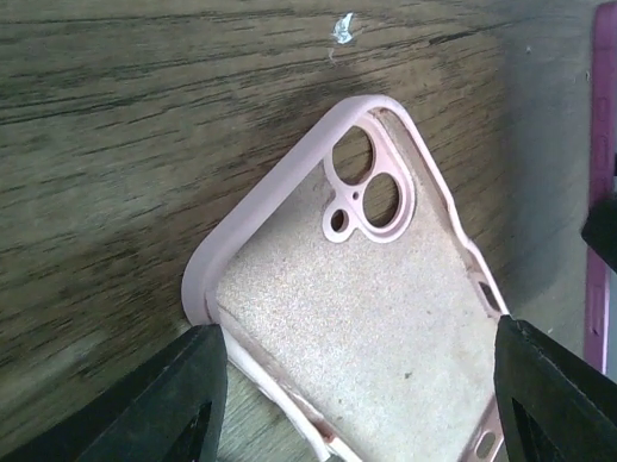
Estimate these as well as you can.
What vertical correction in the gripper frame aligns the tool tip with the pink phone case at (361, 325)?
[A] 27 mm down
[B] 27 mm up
[A] 27 mm down
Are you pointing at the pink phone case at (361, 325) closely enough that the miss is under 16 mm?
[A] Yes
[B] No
[B] No
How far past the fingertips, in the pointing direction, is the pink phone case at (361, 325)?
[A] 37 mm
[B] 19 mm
[A] 37 mm
